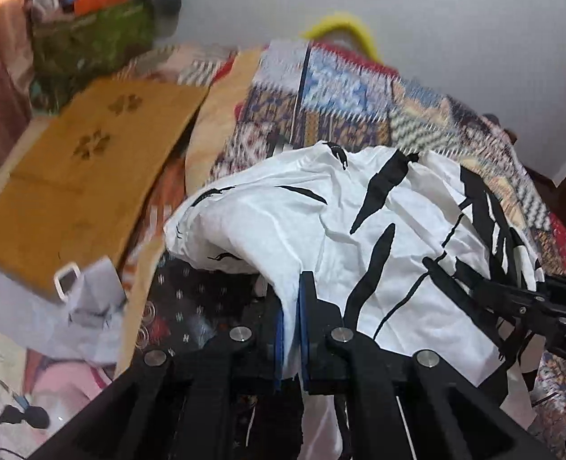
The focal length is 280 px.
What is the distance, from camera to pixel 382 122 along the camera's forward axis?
0.485 m

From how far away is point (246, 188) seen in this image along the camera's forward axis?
152 mm

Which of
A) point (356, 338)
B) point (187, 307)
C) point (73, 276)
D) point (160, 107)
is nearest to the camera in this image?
point (356, 338)

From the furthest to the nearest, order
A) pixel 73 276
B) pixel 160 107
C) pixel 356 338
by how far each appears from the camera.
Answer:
1. pixel 160 107
2. pixel 73 276
3. pixel 356 338

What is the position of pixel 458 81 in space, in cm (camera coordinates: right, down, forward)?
(100.3, -83.5, 117.1)

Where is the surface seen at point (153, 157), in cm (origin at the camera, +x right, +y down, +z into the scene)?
(-21.7, -11.8, 41.3)

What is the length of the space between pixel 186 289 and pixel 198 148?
0.841 feet

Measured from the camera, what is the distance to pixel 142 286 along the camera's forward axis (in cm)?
22.9

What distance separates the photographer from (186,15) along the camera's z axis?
1.063 meters

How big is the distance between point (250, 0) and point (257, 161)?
3.863 ft

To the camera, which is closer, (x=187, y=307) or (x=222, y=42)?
(x=187, y=307)

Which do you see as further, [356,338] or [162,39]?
[162,39]

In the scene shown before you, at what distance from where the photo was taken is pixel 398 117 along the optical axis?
490mm

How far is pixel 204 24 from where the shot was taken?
3.647ft

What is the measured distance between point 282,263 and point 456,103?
76.0 cm

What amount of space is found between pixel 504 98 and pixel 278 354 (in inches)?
76.38

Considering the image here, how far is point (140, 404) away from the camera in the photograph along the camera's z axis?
0.173 feet

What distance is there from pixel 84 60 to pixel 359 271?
1.422 meters

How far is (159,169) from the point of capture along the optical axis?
1.323ft

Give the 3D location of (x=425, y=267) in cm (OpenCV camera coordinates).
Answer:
(8.9, 2.5, 15.6)

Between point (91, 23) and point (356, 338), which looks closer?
point (356, 338)

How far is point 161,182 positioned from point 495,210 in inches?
17.37

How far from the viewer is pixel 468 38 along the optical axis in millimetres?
940
